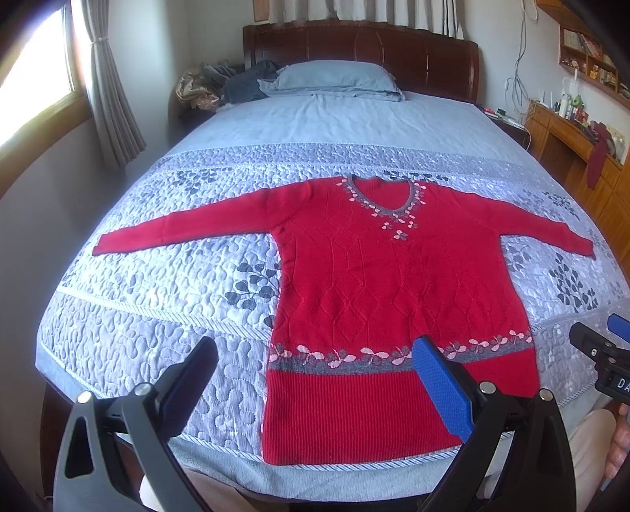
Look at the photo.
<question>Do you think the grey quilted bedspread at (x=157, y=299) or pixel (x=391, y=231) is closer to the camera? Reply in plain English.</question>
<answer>The closer one is the grey quilted bedspread at (x=157, y=299).</answer>
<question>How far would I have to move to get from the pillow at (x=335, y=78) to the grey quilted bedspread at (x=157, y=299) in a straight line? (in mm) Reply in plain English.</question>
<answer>I get 1419 mm.</answer>
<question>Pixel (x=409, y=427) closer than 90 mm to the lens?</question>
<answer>no</answer>
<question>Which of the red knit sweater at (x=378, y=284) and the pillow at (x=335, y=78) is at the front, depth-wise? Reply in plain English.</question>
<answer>That's the red knit sweater.</answer>
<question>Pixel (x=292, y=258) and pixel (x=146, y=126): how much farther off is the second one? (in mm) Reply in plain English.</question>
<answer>By about 727 mm.</answer>
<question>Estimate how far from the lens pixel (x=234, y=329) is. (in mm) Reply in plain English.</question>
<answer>It's 299 mm away.</answer>
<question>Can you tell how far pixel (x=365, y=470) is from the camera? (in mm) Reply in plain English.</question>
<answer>Pixel (x=365, y=470) sits about 199 mm away.</answer>
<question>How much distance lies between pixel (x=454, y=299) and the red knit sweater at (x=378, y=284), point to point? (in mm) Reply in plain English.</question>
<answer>Somewhere around 123 mm.</answer>
